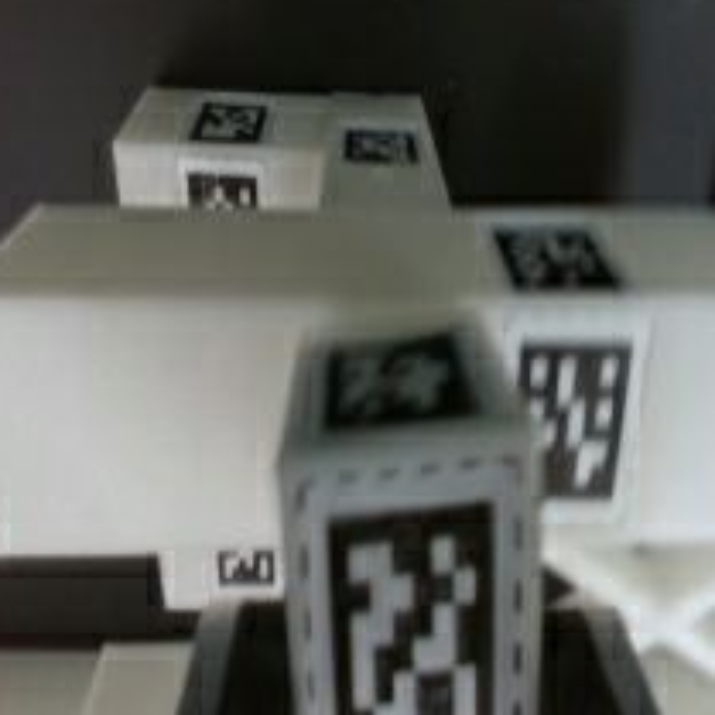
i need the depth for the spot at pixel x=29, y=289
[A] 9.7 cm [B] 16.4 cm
A

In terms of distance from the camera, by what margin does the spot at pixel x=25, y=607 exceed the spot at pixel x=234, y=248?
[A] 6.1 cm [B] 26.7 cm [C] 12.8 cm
C

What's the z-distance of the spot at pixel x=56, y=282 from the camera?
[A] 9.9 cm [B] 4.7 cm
A

